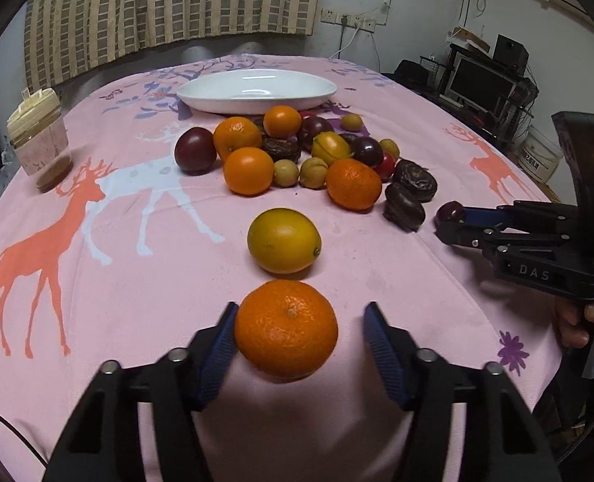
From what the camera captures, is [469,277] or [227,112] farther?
[227,112]

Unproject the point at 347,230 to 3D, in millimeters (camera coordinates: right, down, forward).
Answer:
(35, -7, 172)

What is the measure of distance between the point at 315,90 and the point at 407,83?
1043 millimetres

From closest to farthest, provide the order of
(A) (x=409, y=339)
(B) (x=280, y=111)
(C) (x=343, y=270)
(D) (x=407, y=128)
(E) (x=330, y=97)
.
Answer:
1. (A) (x=409, y=339)
2. (C) (x=343, y=270)
3. (B) (x=280, y=111)
4. (D) (x=407, y=128)
5. (E) (x=330, y=97)

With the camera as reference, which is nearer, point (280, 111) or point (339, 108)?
point (280, 111)

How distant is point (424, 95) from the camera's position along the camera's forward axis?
0.969 meters

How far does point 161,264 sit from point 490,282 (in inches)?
9.12

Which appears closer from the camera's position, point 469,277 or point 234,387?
point 234,387

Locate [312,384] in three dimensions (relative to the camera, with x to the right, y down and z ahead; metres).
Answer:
(0.007, 0.067, 0.101)

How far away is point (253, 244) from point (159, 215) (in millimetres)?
93

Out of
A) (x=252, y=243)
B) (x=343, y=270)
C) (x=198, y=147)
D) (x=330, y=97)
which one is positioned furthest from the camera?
(x=330, y=97)

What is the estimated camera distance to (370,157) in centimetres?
18.9

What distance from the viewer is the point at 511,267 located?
0.102 m

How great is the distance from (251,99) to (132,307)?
244 millimetres

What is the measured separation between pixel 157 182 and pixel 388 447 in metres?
0.252

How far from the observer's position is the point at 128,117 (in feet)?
0.975

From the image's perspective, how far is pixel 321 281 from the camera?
0.143 meters

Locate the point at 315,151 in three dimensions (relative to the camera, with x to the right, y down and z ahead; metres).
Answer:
(0.016, -0.077, 0.201)

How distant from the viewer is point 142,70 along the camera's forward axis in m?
0.763

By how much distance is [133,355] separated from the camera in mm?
99

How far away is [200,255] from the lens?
0.480 ft

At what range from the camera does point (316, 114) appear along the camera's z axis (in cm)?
31.1

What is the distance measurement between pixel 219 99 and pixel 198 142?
0.333ft
